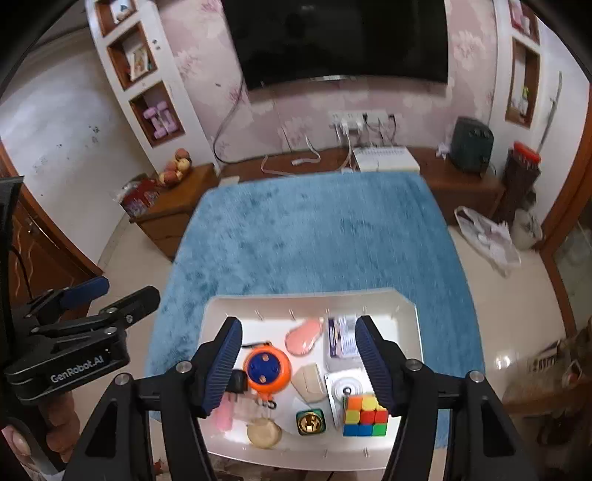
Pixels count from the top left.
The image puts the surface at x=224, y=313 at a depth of 14.6 inches.
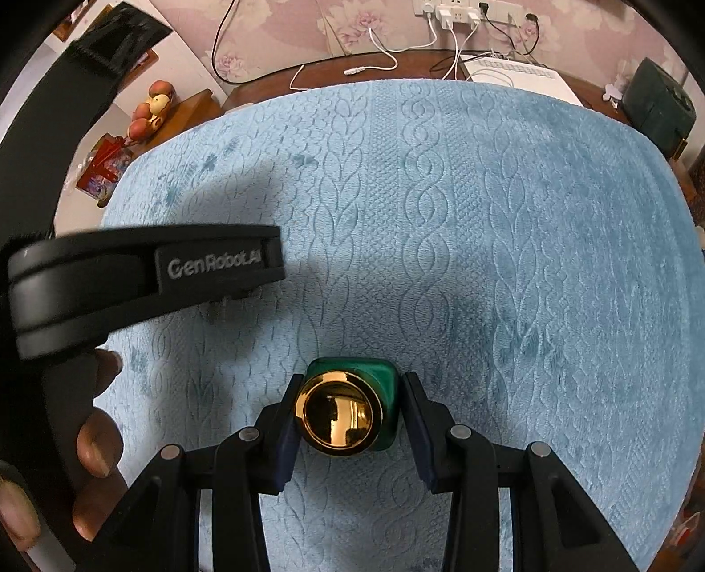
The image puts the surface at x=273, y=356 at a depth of 5.3 inches.
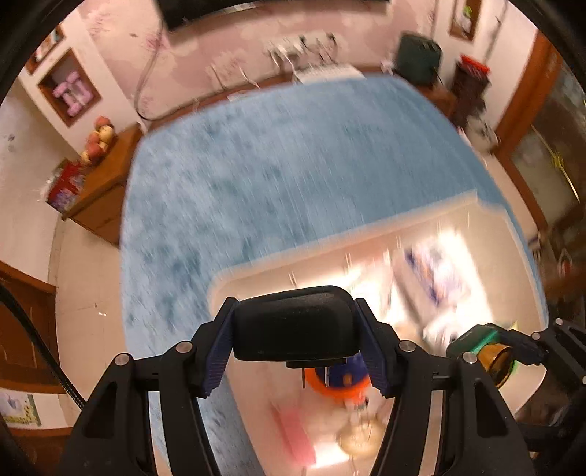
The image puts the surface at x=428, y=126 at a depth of 12.9 inches.
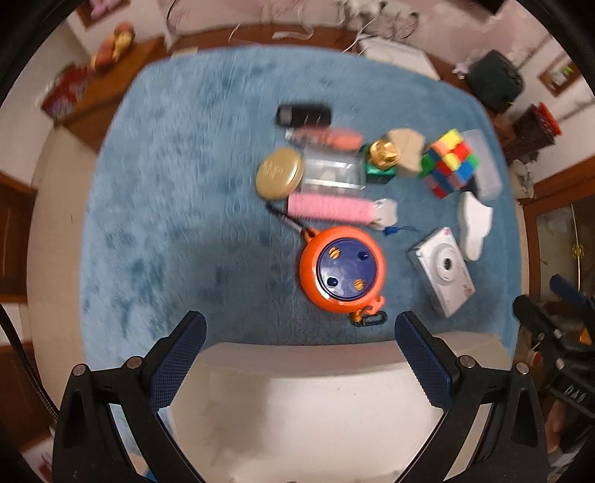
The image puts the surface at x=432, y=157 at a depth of 7.9 inches.
